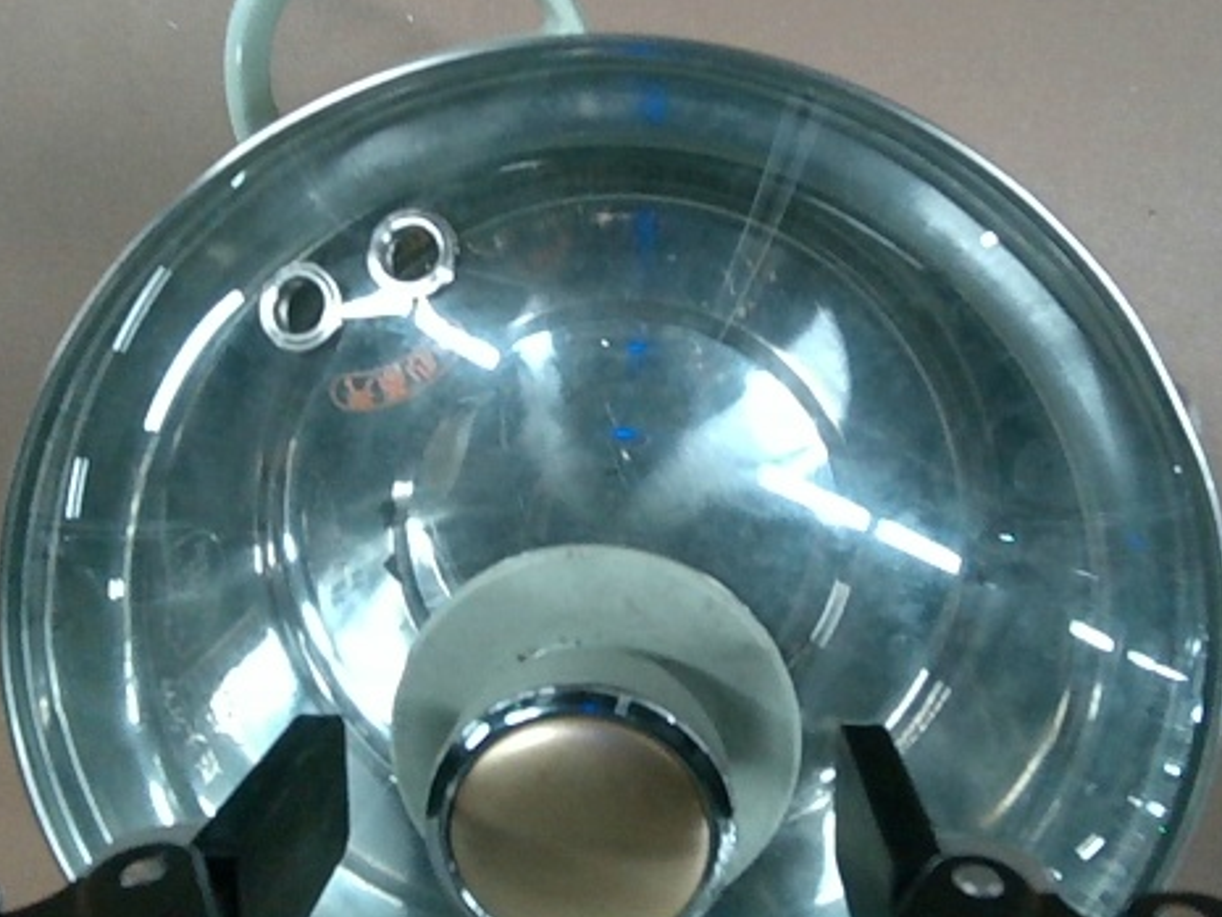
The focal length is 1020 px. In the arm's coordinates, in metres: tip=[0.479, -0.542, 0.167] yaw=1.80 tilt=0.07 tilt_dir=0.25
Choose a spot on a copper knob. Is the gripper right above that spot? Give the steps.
Copper knob: pixel (587, 828)
Spot straight below the gripper: (590, 793)
Error right in the picture ~ 0.000 m
Error up in the picture ~ 0.005 m (measured parallel to the ground, though from here the point appears below the landing spot)
Picture right, in the arm's axes = (cos(yaw), sin(yaw)) = (cos(1.80), sin(1.80)) = (-0.227, 0.974)
Picture up, in the arm's axes = (-sin(yaw), cos(yaw)) = (-0.974, -0.227)
Move = error right * picture right + error up * picture up = 0.000 * (-0.227, 0.974) + 0.005 * (-0.974, -0.227) = (-0.005, -0.001) m
Target = tip + move = (0.479, -0.542) + (-0.005, -0.001) = (0.474, -0.543) m
Length of the move = sqrt((-0.005)**2 + (-0.001)**2) = 0.005 m
Lined up (within 0.02 m)? 0.005 < 0.02, so yes
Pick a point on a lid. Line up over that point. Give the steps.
Lid: pixel (647, 371)
Spot straight below the gripper: (590, 793)
Error right in the picture ~ 0.009 m
Error up in the picture ~ 0.056 m
Picture right, in the arm's axes = (cos(yaw), sin(yaw)) = (cos(1.80), sin(1.80)) = (-0.227, 0.974)
Picture up, in the arm's axes = (-sin(yaw), cos(yaw)) = (-0.974, -0.227)
Move = error right * picture right + error up * picture up = 0.009 * (-0.227, 0.974) + 0.056 * (-0.974, -0.227) = (-0.057, -0.004) m
Target = tip + move = (0.479, -0.542) + (-0.057, -0.004) = (0.422, -0.546) m
Length of the move = sqrt((-0.057)**2 + (-0.004)**2) = 0.057 m
Lined up before moving (within 0.02 m)? 0.057 >= 0.02, so no
